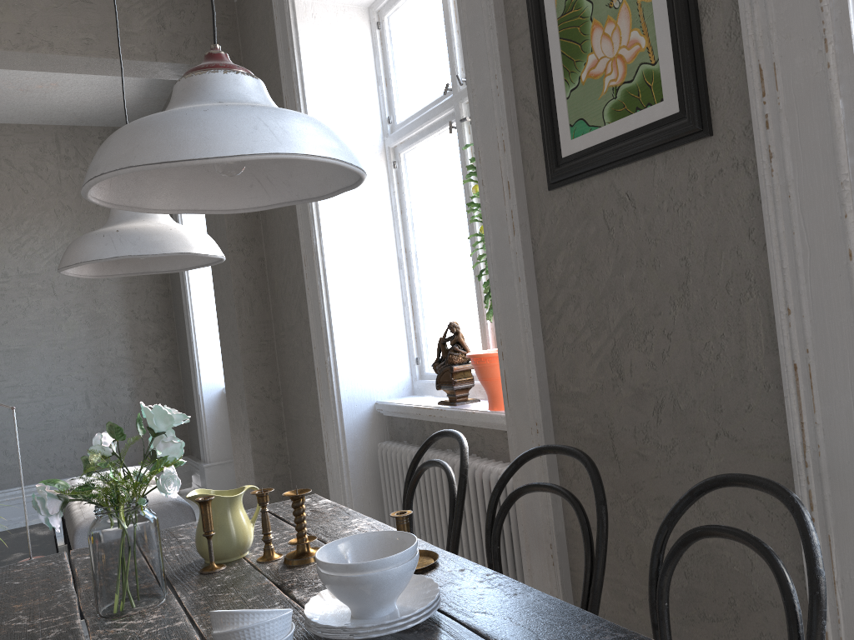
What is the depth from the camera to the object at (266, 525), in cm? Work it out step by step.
Edge pixels: (263, 488), (270, 562)
Physical size parallel to the image plane ≈ 17.5 cm
Size in the image = √((270 − 263)² + (562 − 488)²) = 74 px
Focal length ≈ 740 px
Depth = focal length × physical size / size in the image = 740 × 17.5 / 74 = 175.0 cm
